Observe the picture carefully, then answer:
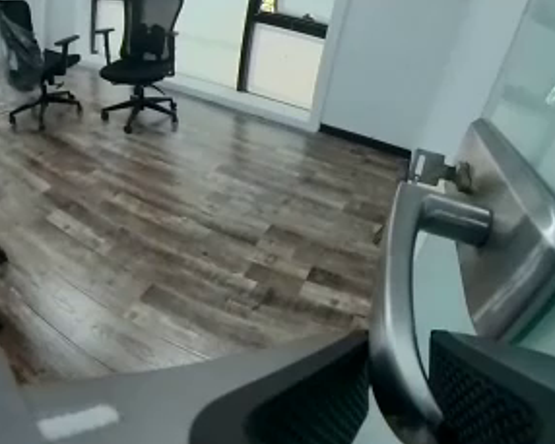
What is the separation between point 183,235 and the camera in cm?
148.3

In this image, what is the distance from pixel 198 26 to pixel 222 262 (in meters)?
2.421

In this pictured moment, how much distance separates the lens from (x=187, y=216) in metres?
1.588

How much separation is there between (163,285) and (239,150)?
1.166 metres

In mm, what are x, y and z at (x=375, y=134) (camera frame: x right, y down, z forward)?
(772, -723, 2248)

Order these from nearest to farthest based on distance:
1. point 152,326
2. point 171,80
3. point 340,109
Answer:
point 152,326 < point 340,109 < point 171,80

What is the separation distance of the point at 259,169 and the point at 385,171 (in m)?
0.926

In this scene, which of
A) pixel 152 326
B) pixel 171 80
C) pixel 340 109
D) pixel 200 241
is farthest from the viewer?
pixel 171 80

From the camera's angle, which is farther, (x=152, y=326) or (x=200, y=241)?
(x=200, y=241)

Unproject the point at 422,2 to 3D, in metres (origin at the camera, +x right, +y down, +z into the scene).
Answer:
(0.882, -1.554, 1.532)

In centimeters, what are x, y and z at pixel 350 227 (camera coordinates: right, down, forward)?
(39.1, 3.6, 159.1)

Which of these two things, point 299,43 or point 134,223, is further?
point 299,43

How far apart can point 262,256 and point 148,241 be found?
1.757ft

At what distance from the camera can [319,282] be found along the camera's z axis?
1.305 meters

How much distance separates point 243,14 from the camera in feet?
7.762

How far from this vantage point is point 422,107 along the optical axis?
193.4 centimetres

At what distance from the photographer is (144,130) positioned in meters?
2.212

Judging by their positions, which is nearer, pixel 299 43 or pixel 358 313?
pixel 358 313

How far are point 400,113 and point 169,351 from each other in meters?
2.098

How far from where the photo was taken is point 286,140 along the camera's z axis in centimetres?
231.9

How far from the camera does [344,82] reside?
2.125m

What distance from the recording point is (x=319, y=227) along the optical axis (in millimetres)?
1583

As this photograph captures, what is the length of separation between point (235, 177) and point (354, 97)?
1130 mm
